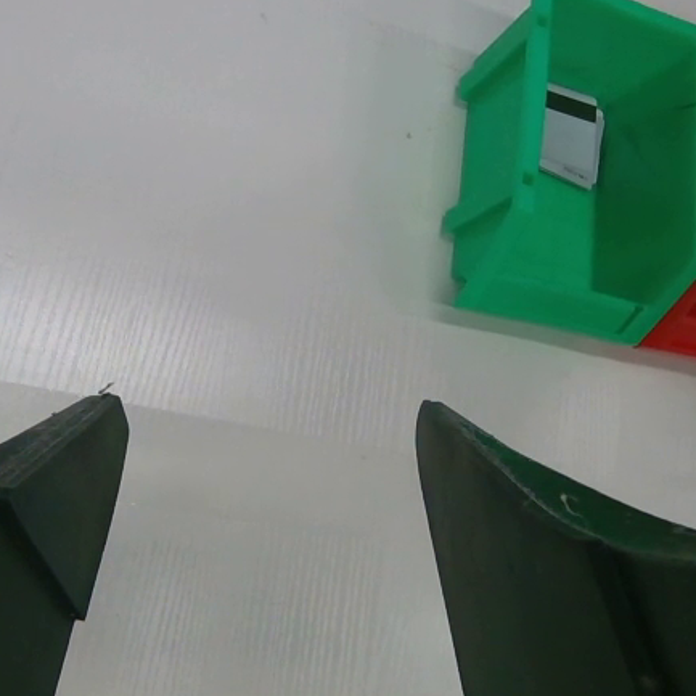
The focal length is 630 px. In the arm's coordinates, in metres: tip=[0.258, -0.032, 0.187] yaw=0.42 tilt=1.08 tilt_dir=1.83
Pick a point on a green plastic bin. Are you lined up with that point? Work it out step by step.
Green plastic bin: at (597, 261)
Spot straight below the gripper: (184, 426)
Gap right in the image ≈ 0.252 m
Gap up in the image ≈ 0.106 m
Image right, in the arm's axes = (cos(yaw), sin(yaw)) = (cos(0.42), sin(0.42)) = (0.913, 0.408)
Image up, in the arm's axes = (-sin(yaw), cos(yaw)) = (-0.408, 0.913)
Move = gap right · image right + gap up · image up = 0.252 · (0.913, 0.408) + 0.106 · (-0.408, 0.913) = (0.187, 0.200) m
New position = tip + move = (0.258, -0.032) + (0.187, 0.200) = (0.445, 0.168) m
Length of the move = √(0.187² + 0.200²) = 0.274 m
Lined up (within 0.02 m)? 0.274 ≥ 0.02, so no
